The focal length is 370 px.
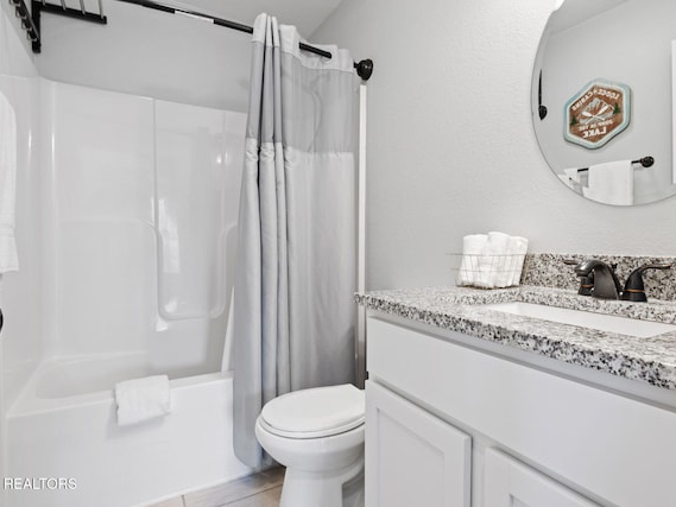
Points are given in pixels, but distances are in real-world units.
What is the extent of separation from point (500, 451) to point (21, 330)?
1.80 meters

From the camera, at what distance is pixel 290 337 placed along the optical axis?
65.5 inches

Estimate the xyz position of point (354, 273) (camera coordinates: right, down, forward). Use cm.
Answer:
(8, 10, 181)

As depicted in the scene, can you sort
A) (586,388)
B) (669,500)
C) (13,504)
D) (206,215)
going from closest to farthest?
(669,500) < (586,388) < (13,504) < (206,215)

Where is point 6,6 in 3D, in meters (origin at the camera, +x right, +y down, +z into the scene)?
(-1.29, -0.96, 1.48)

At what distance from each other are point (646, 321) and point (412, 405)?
20.5 inches

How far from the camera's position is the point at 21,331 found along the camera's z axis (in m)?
1.53

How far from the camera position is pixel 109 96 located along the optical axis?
210 cm

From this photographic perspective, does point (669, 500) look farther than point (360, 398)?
No

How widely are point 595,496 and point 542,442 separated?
0.08 m

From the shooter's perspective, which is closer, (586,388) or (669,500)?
(669,500)

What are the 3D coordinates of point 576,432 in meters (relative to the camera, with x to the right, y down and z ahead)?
(0.32, 0.24, 0.48)

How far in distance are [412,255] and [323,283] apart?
0.43m

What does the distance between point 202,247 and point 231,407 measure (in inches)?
42.3

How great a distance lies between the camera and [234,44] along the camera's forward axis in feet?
8.32

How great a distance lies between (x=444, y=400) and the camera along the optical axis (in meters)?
0.70

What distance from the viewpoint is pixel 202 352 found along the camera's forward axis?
7.59 ft

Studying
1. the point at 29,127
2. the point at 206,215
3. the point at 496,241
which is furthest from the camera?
the point at 206,215

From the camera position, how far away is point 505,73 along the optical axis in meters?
1.22

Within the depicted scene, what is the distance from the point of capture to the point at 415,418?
77 cm

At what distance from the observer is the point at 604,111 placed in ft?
3.22

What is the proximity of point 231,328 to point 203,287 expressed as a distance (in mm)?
746

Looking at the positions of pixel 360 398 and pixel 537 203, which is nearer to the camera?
pixel 537 203
